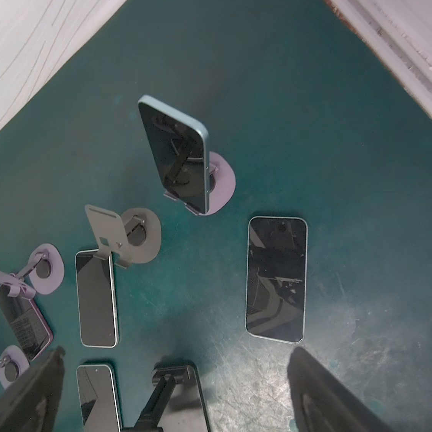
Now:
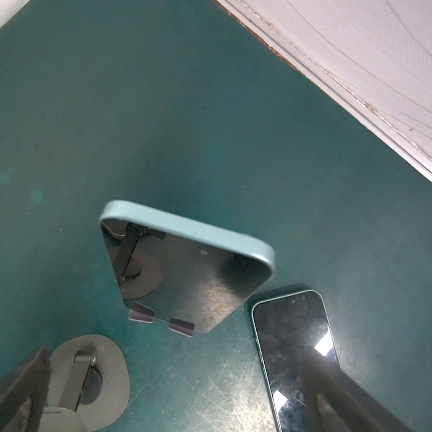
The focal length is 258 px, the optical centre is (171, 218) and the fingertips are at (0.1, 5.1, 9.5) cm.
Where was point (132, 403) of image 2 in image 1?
[159, 255]
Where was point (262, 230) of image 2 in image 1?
[276, 167]
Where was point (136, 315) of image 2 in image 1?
[168, 193]
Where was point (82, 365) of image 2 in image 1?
[135, 221]
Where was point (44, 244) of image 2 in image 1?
[131, 146]
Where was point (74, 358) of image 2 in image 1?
[132, 217]
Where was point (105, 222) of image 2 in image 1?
[139, 105]
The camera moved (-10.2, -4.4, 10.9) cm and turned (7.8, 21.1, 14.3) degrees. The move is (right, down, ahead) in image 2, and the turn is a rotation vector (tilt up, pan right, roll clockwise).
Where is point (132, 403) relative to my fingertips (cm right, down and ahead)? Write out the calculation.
Match in image 1: (159, 255)
Lens distortion: small, but non-square pixels can throw off triangulation
Estimated depth ~ 25.8 cm
Right of the camera ~ -3.9 cm
Down from the camera ~ 17.3 cm
Offset = (right, down, depth) - fingertips = (-3.9, 17.3, 25.8) - (0.1, 5.1, 9.5) = (-4.0, 12.2, 16.3) cm
Would the fingertips close on that exact spot? no
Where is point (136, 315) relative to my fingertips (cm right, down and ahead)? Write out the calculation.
Match in image 1: (168, 193)
Lens distortion: small, but non-square pixels can throw off triangulation
Estimated depth ~ 21.8 cm
Right of the camera ~ -2.9 cm
Down from the camera ~ 7.7 cm
Offset = (right, down, depth) - fingertips = (-2.9, 7.7, 21.8) - (0.1, 5.1, 9.5) = (-3.0, 2.6, 12.3) cm
Would the fingertips close on that exact spot? no
